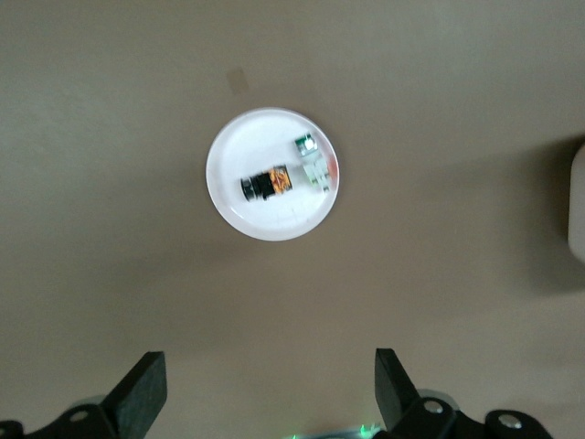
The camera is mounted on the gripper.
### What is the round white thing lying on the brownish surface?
A plate

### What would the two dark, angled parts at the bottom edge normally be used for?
Gripping and picking things up

### How far off is the spot at (189, 397) from whoever took this picture? Measure in centimeters.
roughly 64.2 cm

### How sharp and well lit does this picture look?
It's a bit soft and dim, though the main things are still easy to make out.

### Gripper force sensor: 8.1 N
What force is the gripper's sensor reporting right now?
8.1 N

### Estimate depth: the spot at (272, 219). Measure in centimeters.
roughly 53.2 cm

